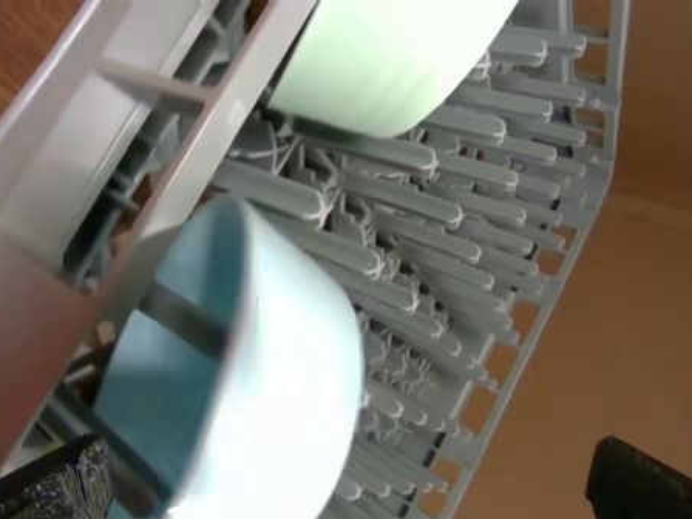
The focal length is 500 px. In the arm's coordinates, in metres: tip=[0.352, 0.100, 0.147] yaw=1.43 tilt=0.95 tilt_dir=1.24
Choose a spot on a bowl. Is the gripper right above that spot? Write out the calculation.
Bowl: at (272, 385)
Where the gripper would land: (247, 396)
Offset right in the image: about 0.007 m
Offset up in the image: about -0.002 m
Image right, in the arm's axes = (cos(yaw), sin(yaw)) = (cos(1.43), sin(1.43)) = (0.140, 0.990)
Image up, in the arm's axes = (-sin(yaw), cos(yaw)) = (-0.990, 0.140)
Move = offset right * image right + offset up * image up = 0.007 * (0.140, 0.990) + (-0.002) * (-0.990, 0.140) = (0.003, 0.007) m
Target = tip + move = (0.352, 0.100) + (0.003, 0.007) = (0.355, 0.107) m
Distance to move = sqrt(0.003^2 + 0.007^2) = 0.008 m
Lined up (within 0.02 m)? 0.008 < 0.02, so yes
